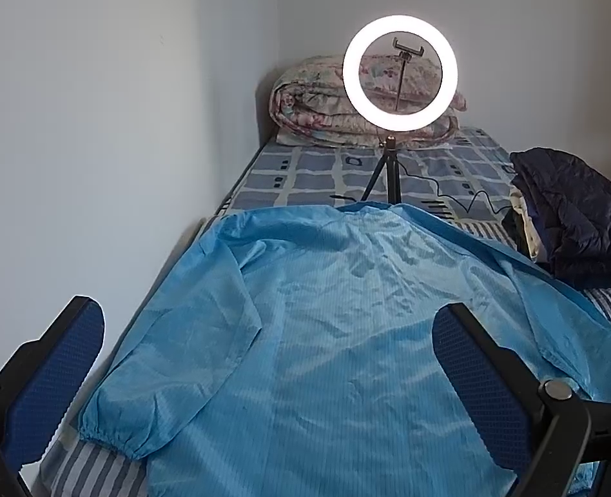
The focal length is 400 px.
[request] Figure out the depth difference between the point at 238,22 and the closer point at 226,303
A rough figure will do. Use a full sentence.
[reply] Seen from the camera, the point at 238,22 lies further off than the point at 226,303 by about 42 centimetres.
[request] I want to know how far the point at 238,22 is from the point at 226,303. A rough figure will do. Use a full sentence.
[reply] In the real scene, the point at 238,22 and the point at 226,303 are separated by 89 centimetres, point to point.
[request] From the camera, how far is the point at 240,334? A rough figure will do. Use a full sentence.
[reply] The camera's distance to the point at 240,334 comes out to 59 centimetres.
[request] Quick one: the point at 475,100 or the point at 168,205, which is farther out from the camera? Use a full sentence.
[reply] Of the two, the point at 168,205 and the point at 475,100, the farther is the point at 475,100.
[request] camera to the point at 550,102 longer than camera to the point at 231,223? Return a boolean.
[reply] true
